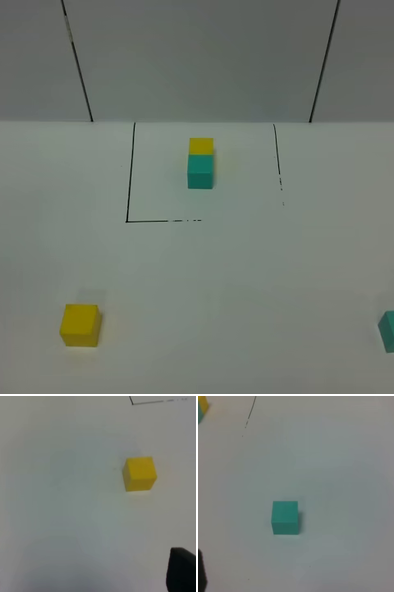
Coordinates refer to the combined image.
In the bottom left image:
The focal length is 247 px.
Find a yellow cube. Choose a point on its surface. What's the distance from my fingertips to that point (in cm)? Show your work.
Where the fingertips would meet: at (84, 555), depth ~ 12.4 cm
Yellow cube: at (139, 473), depth ~ 35.4 cm
Forward = object depth - fingertip depth = 35.4 - 12.4 = 23.0 cm
Right of the fingertips ~ 8.4 cm
Down from the fingertips ~ -6.1 cm
Distance = sqrt(forward**2 + right**2 + down**2) = sqrt(23.0**2 + 8.4**2 + (-6.1)**2) = 25.2 cm
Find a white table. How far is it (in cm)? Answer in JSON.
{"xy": [47, 498], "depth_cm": 36.8}
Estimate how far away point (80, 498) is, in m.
0.370
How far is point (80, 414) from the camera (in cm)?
45.8
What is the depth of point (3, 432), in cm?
43.0
